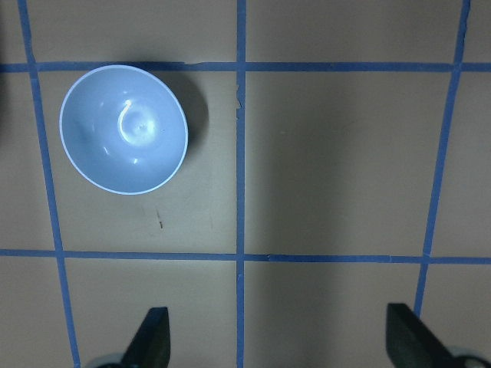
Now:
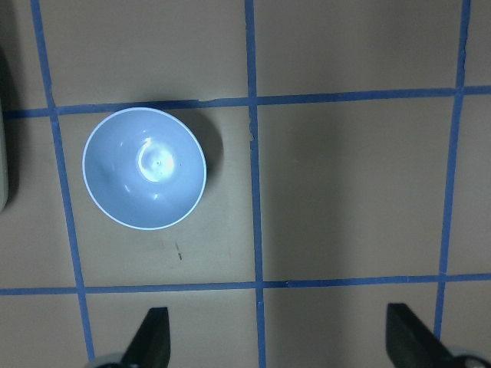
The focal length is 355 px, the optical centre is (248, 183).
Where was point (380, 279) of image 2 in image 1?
[363, 258]
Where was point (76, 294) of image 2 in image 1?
[55, 258]
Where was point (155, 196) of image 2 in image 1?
[135, 161]
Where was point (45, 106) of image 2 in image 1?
[25, 61]
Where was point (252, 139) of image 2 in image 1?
[238, 106]
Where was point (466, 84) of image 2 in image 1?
[464, 60]
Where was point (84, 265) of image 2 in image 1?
[63, 229]
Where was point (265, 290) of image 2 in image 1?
[245, 262]
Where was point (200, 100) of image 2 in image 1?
[186, 62]
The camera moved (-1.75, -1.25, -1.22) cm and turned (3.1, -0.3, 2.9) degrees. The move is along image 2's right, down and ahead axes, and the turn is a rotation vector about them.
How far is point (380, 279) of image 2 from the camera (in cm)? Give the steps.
In image 1: (363, 258)
Lens distortion: small
Without the rotation = (363, 258) rotated by (-3.1, 0.3, -2.9) degrees = (371, 272)
Parallax in x = 371 - 380 = -9 px, too small to triangulate
Depth ~ 46.9 cm
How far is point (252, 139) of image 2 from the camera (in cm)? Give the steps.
In image 1: (238, 106)
Lens distortion: small
Without the rotation = (238, 106) rotated by (-3.1, 0.3, -2.9) degrees = (237, 126)
Parallax in x = 237 - 252 = -15 px
Pixels from centre = 237 - 248 = -11 px
Depth = (focal length * move right - pixels from centre * move ahead) / parallax = (355 * (-1.75) - (-11) * (-1.22)) / (-15) = (-621.25 - 13.42) / (-15) = -634.67 / (-15) = 42.3 cm
